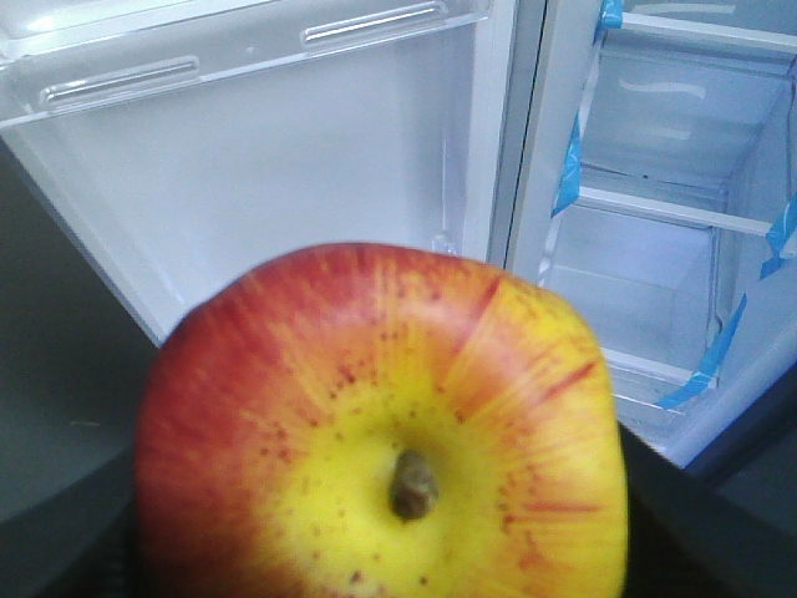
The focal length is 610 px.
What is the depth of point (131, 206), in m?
0.454
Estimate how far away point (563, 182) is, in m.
0.808
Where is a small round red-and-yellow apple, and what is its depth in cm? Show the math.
Position in the image: (377, 420)
Edge pixels: (140, 420), (615, 420)
Size in pixels = 615 - 140 = 475 px
Real size ~ 6.4 cm
Distance from the camera = focal length * real size / size in pixels = 610 * 6.4 / 475 = 8.2 cm
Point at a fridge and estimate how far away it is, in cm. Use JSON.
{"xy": [595, 148], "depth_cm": 118.8}
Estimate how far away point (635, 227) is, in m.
1.162
